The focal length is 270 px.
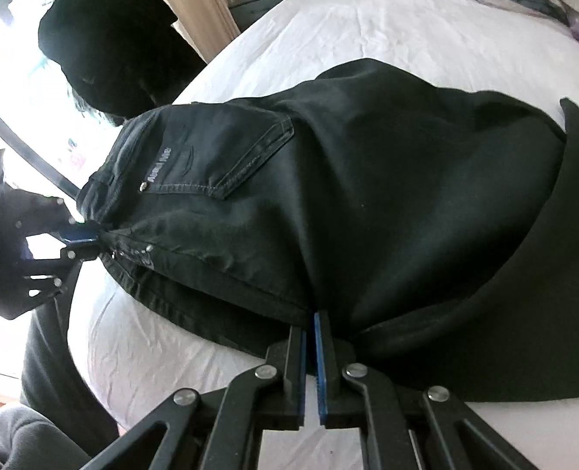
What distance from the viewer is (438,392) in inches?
2.41

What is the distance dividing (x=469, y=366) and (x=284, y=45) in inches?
19.25

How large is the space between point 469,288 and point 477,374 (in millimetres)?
50

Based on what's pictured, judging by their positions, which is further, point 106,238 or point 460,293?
point 106,238

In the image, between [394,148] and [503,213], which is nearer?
[503,213]

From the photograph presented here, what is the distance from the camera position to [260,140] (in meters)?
0.186

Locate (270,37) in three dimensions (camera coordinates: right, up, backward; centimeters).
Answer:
(-4.4, 38.4, -41.2)

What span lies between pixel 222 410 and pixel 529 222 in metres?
0.163

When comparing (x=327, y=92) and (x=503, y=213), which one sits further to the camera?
(x=327, y=92)

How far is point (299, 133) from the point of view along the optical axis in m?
0.176

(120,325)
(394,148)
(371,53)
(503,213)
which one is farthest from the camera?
(371,53)

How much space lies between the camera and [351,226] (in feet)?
0.472

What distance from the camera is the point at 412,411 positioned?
0.059 meters

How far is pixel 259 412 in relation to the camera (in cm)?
6.5

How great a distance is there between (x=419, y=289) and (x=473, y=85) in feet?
0.941

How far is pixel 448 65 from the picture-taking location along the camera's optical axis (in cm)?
25.8

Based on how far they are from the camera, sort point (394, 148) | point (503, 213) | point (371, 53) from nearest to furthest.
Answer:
point (503, 213) < point (394, 148) < point (371, 53)

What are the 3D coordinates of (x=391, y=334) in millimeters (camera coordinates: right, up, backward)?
(49, -48, -115)

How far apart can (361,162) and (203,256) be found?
11.1cm

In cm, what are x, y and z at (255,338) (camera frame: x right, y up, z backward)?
(-2.1, -6.3, -15.4)

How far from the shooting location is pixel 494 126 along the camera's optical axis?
14.3cm

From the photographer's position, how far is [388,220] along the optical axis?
0.139 meters
